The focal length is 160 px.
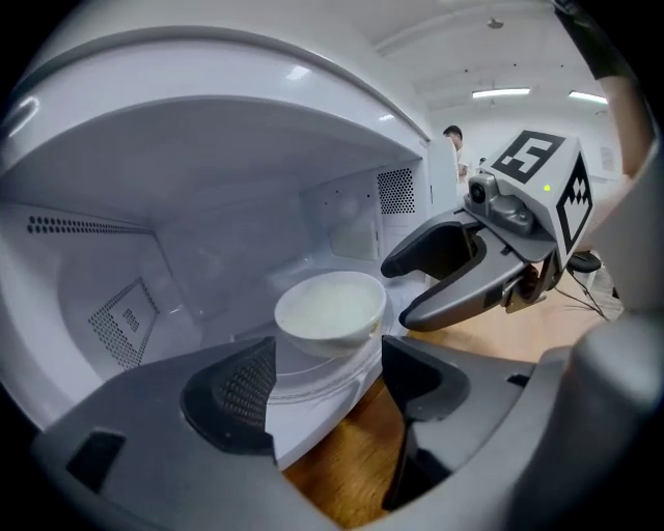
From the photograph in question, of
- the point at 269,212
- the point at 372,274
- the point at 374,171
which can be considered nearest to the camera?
the point at 374,171

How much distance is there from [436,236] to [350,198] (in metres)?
0.15

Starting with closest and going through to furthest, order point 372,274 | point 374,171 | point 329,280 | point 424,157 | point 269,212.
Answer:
point 329,280 → point 424,157 → point 374,171 → point 372,274 → point 269,212

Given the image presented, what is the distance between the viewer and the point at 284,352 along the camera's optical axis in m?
0.15

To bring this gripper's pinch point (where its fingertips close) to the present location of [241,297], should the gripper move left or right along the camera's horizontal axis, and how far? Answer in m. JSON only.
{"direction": "left", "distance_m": 0.176}

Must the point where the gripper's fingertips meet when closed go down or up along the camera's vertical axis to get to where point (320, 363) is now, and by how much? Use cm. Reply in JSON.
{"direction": "down", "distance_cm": 3.9}

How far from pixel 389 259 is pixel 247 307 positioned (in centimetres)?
22.6

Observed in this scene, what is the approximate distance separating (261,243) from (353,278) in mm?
246

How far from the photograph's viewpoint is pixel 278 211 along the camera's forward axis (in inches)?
12.28

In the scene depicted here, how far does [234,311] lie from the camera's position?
0.23m

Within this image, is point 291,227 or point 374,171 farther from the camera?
point 291,227

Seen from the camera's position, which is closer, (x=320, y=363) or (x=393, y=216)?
(x=320, y=363)

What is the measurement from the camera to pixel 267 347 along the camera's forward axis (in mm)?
71

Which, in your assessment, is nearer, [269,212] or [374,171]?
[374,171]

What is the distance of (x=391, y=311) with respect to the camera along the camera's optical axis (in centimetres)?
18.6

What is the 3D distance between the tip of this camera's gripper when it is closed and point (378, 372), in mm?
74

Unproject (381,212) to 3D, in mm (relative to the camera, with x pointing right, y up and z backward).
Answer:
(71, 75, -212)

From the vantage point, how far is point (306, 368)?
0.418 feet

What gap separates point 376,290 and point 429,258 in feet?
0.28

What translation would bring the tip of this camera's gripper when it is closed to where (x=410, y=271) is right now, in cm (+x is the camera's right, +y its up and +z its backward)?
(8.1, 4.6, -5.6)

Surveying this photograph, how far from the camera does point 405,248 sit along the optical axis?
0.16 metres

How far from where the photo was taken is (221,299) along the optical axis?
25.9cm

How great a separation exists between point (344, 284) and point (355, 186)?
16.9cm

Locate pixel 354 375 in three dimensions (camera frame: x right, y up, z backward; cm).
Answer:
(2.0, -9.7, -11.9)

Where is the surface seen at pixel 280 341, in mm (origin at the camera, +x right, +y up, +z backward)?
(-57, -87, -161)

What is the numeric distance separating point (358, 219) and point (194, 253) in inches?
10.99

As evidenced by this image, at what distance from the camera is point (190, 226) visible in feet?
0.66
